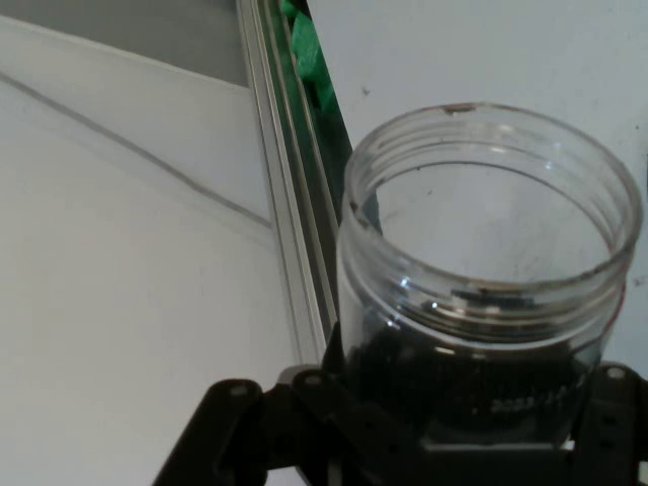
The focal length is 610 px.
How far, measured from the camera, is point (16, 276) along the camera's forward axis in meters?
0.552

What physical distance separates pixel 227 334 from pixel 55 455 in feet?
0.626

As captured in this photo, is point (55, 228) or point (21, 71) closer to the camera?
point (55, 228)

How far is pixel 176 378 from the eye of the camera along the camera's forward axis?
56.2cm

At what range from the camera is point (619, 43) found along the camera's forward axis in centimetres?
31.7

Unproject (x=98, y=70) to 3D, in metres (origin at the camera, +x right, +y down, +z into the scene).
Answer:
(-0.279, -0.214, 0.765)

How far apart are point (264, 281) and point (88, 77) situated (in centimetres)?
33.5

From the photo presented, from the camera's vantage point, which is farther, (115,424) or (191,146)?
(191,146)

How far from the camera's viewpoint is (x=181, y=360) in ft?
1.886

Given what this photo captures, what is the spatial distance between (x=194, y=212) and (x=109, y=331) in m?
0.185

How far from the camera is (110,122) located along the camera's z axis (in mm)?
721

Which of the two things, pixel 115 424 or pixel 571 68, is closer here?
pixel 571 68

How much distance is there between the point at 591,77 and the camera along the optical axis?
1.079ft

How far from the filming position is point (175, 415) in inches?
21.21

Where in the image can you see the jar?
(485, 253)

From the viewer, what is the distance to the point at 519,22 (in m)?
0.384

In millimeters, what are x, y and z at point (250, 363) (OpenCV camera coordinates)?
(-73, 120, 607)

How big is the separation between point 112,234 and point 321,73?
1.137 ft
